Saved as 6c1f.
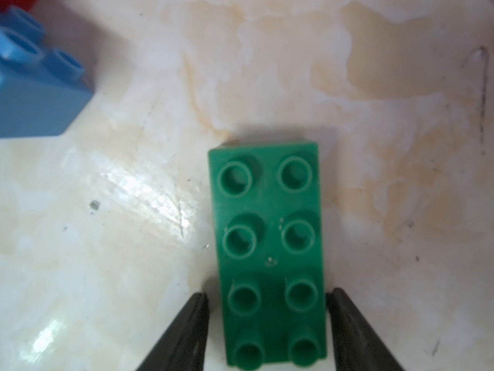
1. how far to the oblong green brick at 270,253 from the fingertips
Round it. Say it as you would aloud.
three centimetres
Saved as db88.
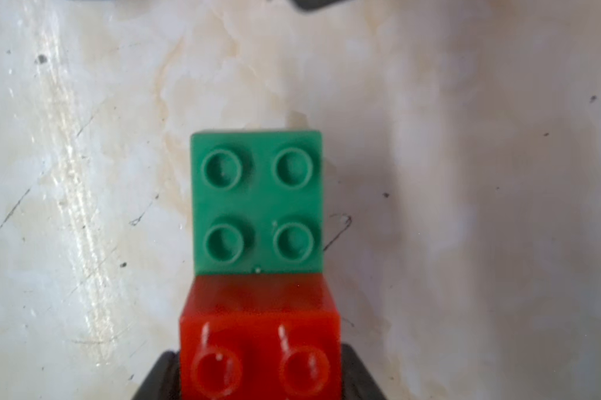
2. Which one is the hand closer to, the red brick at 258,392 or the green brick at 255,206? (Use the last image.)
the red brick
